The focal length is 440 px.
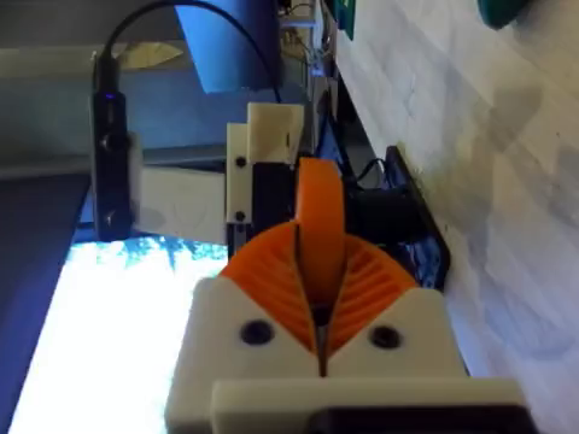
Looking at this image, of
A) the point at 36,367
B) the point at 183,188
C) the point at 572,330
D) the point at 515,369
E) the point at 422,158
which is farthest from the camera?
the point at 36,367

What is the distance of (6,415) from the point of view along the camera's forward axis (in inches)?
88.38

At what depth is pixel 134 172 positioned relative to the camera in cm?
38.0

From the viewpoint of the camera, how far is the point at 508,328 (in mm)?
317

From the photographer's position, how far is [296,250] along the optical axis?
180mm

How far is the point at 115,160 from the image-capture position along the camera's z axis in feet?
1.231

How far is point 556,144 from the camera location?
244mm

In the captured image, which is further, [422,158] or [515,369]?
[422,158]

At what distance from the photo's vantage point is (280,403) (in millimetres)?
106

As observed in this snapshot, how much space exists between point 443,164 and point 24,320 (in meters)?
2.831

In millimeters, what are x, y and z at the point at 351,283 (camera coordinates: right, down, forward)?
(24, 26, 168)

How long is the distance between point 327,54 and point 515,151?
53.87 inches

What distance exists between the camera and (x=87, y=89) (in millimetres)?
3015

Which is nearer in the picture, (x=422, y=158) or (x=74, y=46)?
(x=422, y=158)

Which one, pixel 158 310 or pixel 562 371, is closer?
pixel 562 371

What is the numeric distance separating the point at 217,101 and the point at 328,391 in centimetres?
324.6

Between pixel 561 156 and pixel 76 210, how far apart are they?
135.28 inches

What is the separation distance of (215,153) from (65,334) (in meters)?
1.644

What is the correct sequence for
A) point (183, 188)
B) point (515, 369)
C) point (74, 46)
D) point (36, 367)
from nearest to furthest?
1. point (515, 369)
2. point (183, 188)
3. point (36, 367)
4. point (74, 46)

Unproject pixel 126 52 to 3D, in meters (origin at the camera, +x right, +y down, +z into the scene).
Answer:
(-1.134, -1.148, 3.118)

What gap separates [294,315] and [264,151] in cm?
17.4

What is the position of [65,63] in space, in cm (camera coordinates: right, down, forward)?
(-148.6, -102.6, 300.6)

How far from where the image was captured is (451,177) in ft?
1.280
